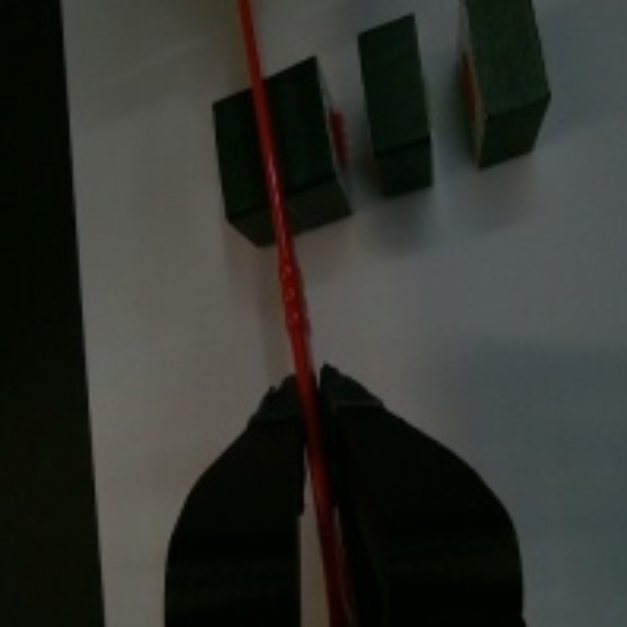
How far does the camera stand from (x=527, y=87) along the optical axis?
0.162 m

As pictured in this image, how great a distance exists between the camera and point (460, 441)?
190 mm

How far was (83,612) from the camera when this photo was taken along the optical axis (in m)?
0.229

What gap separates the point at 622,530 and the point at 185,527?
164 mm

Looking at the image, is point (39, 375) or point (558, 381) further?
point (39, 375)

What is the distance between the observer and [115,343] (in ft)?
0.790

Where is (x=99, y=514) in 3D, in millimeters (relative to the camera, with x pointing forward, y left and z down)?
(232, 103, 73)

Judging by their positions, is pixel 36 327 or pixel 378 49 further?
pixel 36 327

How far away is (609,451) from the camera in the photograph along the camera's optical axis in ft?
0.579

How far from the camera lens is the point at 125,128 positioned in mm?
254

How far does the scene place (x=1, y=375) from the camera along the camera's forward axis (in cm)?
26.1

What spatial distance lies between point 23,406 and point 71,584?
0.074 metres

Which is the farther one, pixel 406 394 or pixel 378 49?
pixel 406 394

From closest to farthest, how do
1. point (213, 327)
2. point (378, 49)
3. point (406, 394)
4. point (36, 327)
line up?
point (378, 49)
point (406, 394)
point (213, 327)
point (36, 327)

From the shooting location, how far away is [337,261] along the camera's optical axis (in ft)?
0.694

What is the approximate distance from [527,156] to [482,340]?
0.056 metres

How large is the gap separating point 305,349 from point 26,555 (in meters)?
0.204

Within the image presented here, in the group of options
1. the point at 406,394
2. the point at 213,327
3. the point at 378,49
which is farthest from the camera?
the point at 213,327

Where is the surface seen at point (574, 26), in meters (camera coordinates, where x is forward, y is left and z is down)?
(0.198, -0.101, -0.083)

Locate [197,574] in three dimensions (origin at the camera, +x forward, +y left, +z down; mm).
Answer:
(69, 17, 28)

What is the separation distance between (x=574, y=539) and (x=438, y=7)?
16.6cm

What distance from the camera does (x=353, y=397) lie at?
11.5cm

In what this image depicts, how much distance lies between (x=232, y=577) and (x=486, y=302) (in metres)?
0.150
